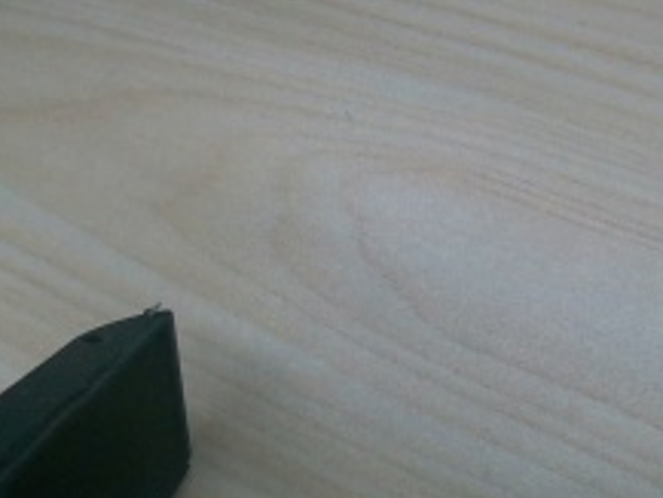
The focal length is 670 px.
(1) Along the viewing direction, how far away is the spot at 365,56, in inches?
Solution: ~5.5 inches.
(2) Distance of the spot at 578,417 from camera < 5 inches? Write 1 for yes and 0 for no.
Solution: 1
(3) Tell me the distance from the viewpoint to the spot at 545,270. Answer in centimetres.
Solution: ~10.8 centimetres.
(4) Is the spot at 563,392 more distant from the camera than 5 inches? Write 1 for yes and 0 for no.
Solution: 0
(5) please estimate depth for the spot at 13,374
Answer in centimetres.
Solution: ~11.2 centimetres.
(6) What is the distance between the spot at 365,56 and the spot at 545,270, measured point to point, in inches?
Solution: ~2.4 inches.
